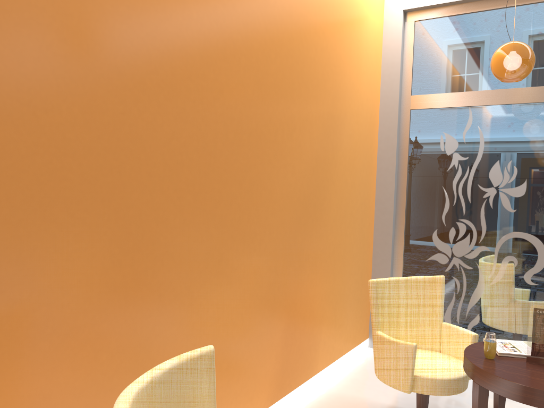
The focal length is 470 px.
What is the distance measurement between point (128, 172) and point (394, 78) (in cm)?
351

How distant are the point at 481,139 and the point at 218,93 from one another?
2953 millimetres

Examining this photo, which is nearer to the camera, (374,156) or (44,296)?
(44,296)

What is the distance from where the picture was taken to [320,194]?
12.5 feet

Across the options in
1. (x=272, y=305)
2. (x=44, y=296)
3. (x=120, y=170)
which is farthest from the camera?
(x=272, y=305)

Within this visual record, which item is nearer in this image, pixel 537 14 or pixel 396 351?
pixel 396 351

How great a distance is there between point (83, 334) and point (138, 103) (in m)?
1.03

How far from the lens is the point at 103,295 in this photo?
202 cm

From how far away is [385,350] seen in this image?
3.10m

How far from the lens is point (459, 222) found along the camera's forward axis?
15.0 feet

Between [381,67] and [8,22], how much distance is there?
394 cm

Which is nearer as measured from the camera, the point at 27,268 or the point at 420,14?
the point at 27,268

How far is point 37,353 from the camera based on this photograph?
69.9 inches

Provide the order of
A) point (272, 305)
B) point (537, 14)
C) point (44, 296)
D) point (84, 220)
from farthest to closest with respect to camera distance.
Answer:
point (537, 14), point (272, 305), point (84, 220), point (44, 296)

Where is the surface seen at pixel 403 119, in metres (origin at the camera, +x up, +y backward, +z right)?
(0.87, -4.86, 1.36)

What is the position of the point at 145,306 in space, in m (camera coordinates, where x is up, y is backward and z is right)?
(-0.48, -2.23, -0.60)

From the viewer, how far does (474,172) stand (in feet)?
14.8

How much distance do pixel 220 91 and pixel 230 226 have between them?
2.55 feet

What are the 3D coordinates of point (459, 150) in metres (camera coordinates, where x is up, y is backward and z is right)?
(0.53, -4.59, 1.82)

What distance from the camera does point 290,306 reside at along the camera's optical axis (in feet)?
11.4

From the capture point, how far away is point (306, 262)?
3655 mm

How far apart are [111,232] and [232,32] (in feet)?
4.51

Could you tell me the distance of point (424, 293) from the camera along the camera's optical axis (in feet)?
11.8
